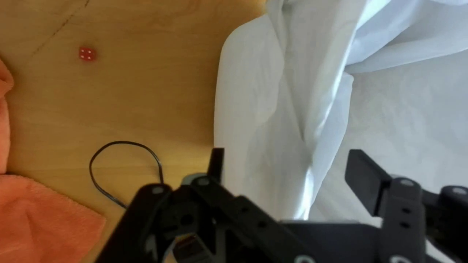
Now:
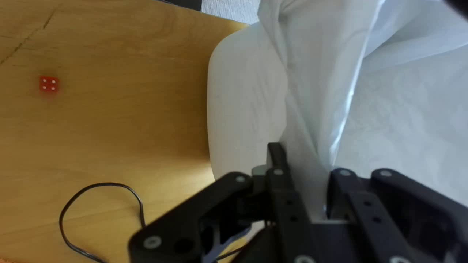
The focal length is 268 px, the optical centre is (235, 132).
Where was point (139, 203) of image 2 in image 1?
[158, 164]
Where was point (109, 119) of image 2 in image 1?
[136, 88]
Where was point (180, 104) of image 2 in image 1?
[202, 79]
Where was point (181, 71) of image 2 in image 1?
[204, 47]
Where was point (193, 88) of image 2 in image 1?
[216, 64]
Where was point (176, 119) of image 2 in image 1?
[197, 93]
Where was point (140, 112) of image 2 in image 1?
[164, 83]
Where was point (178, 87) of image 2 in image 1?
[200, 63]
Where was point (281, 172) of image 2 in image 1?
on the gripper
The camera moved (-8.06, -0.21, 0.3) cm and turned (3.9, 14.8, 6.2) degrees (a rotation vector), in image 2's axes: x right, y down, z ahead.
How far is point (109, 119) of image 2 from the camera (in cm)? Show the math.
Match in image 1: (136, 88)
Lens distortion: small
Without the rotation = (136, 88) rotated by (-3.9, -14.8, -6.2) degrees = (44, 118)
Disparity in x = 44 - 109 = -65 px
Pixels from centre = 44 - 235 = -191 px
Depth = (focal length * move right - pixels from centre * move ahead) / disparity = (268 * (-8.06) - (-191) * 0.3) / (-65) = (-2160.08 - (-57.3)) / (-65) = -2102.78 / (-65) = 32.4 cm
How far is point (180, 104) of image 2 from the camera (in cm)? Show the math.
Match in image 1: (202, 79)
Lens distortion: small
Without the rotation = (202, 79) rotated by (-3.9, -14.8, -6.2) degrees = (124, 103)
Disparity in x = 124 - 180 = -56 px
Pixels from centre = 124 - 235 = -111 px
Depth = (focal length * move right - pixels from centre * move ahead) / disparity = (268 * (-8.06) - (-111) * 0.3) / (-56) = (-2160.08 - (-33.3)) / (-56) = -2126.78 / (-56) = 38.0 cm
